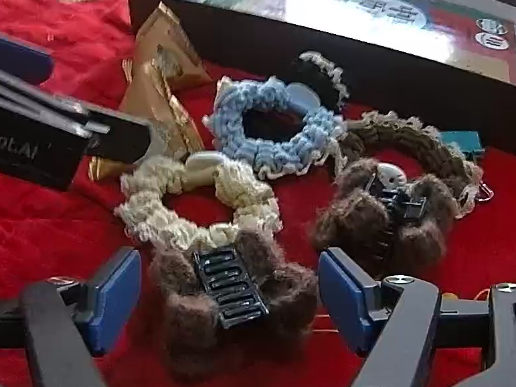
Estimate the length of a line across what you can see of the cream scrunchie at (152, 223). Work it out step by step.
Actual span ≈ 7.0 cm
Edge pixels: (114, 209), (273, 195)
Apparent span = √((273 − 114)² + (209 − 195)²) = 160 px
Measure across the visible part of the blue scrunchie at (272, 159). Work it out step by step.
Actual span ≈ 6.2 cm
Edge pixels: (216, 95), (324, 160)
Apparent span = √((324 − 216)² + (160 − 95)²) = 126 px
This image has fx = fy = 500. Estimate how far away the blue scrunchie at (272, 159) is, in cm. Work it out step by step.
Distance = focal length × actual span ÷ apparent span = 500 × 6.2 ÷ 126 = 24.6 cm
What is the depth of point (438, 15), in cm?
41.1
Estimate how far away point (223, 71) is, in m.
0.331
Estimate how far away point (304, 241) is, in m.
0.208
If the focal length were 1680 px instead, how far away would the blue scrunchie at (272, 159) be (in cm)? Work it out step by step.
Distance = focal length × actual span ÷ apparent span = 1680 × 6.2 ÷ 126 = 82.7 cm
